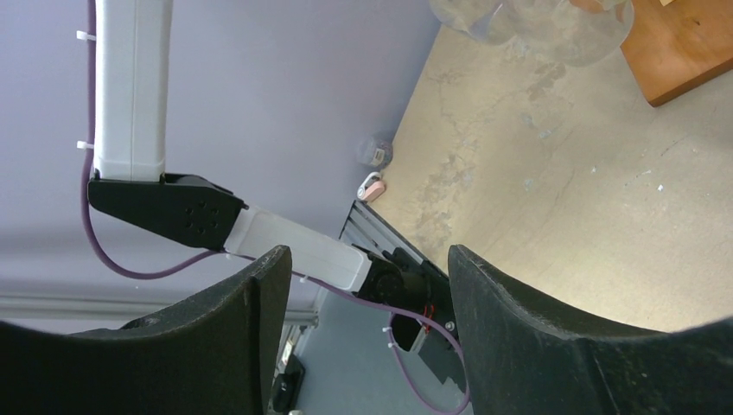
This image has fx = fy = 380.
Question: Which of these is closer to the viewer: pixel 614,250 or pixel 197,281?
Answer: Pixel 614,250.

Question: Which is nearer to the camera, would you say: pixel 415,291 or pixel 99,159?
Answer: Pixel 99,159.

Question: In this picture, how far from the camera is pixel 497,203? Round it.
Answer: 54 cm.

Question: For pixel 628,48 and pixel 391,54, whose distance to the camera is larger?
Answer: Pixel 391,54.

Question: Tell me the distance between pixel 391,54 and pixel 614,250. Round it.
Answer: 53 cm.

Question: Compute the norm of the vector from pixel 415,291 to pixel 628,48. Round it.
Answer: 41 cm.

